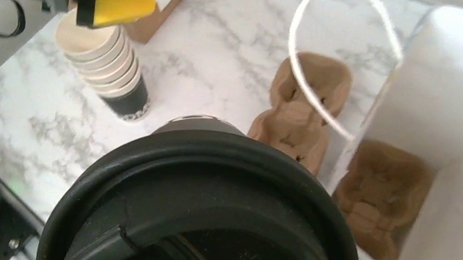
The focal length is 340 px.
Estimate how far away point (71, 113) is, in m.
0.632
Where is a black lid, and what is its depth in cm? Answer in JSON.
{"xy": [197, 249], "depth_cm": 7.6}
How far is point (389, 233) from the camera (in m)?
0.420
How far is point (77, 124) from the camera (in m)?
0.618
